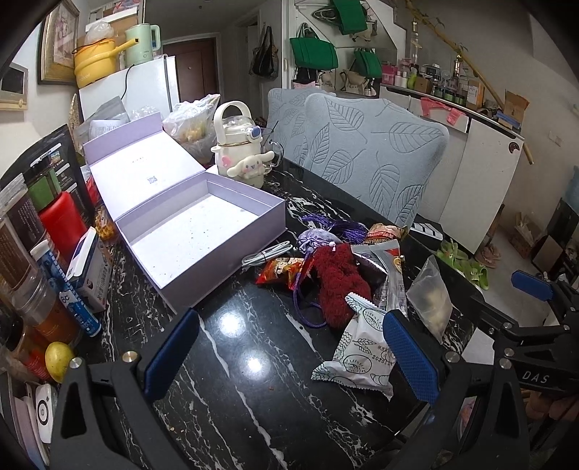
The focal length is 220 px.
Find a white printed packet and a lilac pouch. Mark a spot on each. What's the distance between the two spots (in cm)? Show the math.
White printed packet: at (362, 347), depth ~ 17.0 cm
Lilac pouch: at (317, 239), depth ~ 29.0 cm
Difference in the image plane ~ 10.0 cm
Depth difference = 29.0 - 17.0 = 12.0 cm
Total distance = sqrt(difference in the image plane**2 + depth difference**2) = sqrt(10.0**2 + 12.0**2) = 15.6 cm
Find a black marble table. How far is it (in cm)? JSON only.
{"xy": [235, 362], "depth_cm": 21.1}
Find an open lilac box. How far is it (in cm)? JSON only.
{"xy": [203, 231], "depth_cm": 36.8}
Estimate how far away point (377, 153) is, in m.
0.506
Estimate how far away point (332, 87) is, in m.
1.853
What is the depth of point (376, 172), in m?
0.514
